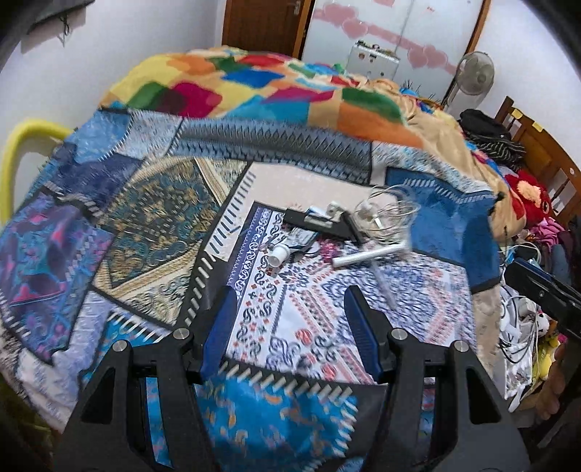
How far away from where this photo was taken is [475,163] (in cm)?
45.1

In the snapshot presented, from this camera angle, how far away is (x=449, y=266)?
0.253 m

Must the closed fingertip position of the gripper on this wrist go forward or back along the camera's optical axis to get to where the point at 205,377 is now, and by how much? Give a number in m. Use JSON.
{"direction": "back", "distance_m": 0.067}

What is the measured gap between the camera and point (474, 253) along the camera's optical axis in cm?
28.3

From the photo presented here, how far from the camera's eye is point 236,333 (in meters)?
0.174

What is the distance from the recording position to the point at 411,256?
0.252 metres

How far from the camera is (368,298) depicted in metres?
0.211

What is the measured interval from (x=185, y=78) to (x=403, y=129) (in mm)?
519

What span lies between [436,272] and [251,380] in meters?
0.250

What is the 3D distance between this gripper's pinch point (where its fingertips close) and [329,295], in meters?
0.090

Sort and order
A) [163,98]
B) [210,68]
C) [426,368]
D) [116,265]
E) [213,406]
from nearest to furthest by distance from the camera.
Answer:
[426,368] < [213,406] < [116,265] < [163,98] < [210,68]

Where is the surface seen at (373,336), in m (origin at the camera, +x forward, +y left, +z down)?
(0.076, -0.032, 0.040)

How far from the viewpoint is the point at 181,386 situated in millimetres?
51

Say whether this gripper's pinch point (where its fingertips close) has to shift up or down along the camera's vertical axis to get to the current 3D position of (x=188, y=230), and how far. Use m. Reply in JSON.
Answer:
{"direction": "up", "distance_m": 0.039}

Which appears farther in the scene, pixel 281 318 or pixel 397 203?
pixel 397 203

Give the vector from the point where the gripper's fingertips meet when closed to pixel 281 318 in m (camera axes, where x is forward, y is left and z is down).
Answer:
(0.057, 0.008, 0.040)

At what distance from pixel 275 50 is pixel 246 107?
228.9cm

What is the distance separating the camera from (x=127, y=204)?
235 mm

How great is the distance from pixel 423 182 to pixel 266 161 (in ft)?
0.968

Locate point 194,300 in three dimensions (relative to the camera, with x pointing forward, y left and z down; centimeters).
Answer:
(18.2, 8.7, 6.0)

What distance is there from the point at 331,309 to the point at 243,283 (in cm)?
8.6

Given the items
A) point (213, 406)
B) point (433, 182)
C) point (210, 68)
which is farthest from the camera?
point (210, 68)

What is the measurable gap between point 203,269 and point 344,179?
295 millimetres

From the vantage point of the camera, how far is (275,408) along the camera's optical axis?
0.140 meters

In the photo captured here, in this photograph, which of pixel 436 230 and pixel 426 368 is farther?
pixel 436 230

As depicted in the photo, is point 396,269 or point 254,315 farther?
point 396,269

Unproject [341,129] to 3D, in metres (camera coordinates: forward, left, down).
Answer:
(0.353, -0.089, -0.184)
